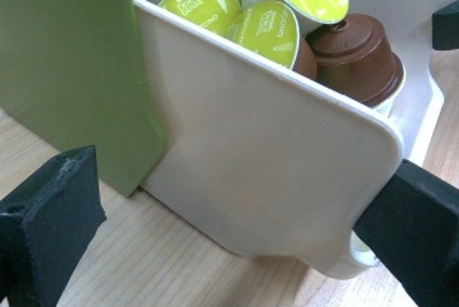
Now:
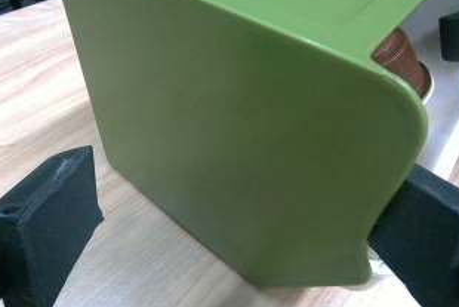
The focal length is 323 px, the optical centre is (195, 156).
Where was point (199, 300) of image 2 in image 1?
hidden
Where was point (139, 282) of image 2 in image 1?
hidden
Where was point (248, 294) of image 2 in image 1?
[117, 202]
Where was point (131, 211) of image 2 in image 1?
[19, 147]
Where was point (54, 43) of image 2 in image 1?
out of view
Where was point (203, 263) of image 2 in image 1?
hidden
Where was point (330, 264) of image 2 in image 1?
[140, 141]
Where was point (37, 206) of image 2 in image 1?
on the gripper
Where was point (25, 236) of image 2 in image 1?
on the gripper
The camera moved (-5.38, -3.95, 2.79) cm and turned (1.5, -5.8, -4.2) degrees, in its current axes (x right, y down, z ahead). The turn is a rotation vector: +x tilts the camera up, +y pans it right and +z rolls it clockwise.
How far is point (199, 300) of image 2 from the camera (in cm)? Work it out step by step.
Same point in image 1: hidden, so can't triangulate
Estimated depth: about 15.7 cm
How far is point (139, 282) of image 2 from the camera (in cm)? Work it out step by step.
Same point in image 1: hidden, so can't triangulate
Estimated depth: about 16.2 cm
